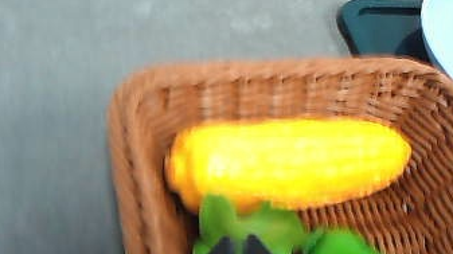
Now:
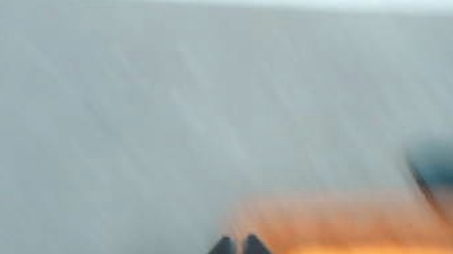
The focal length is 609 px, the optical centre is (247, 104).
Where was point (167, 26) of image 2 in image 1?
out of view
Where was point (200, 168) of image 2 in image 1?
[82, 7]
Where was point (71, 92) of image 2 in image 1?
out of view
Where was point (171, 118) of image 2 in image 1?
out of view
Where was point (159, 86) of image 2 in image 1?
out of view
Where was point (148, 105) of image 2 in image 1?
out of view
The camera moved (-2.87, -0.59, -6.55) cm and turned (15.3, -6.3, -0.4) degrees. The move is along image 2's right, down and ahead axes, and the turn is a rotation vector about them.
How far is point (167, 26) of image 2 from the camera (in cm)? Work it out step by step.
Same point in image 1: out of view, so can't triangulate
Depth: about 72.4 cm
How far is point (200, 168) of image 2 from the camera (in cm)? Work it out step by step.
Same point in image 1: (82, 7)
Lens distortion: small
With the camera's turn undone = (82, 7) rotated by (-15.3, 6.3, 0.4) degrees = (153, 170)
Parallax in x = 153 - 200 = -47 px
Pixels from centre = 153 - 247 = -94 px
Depth = (focal length * move right - pixels from centre * move ahead) / parallax = (609 * (-2.87) - (-94) * (-6.55)) / (-47) = (-1747.83 - 615.7) / (-47) = -2363.53 / (-47) = 50.3 cm
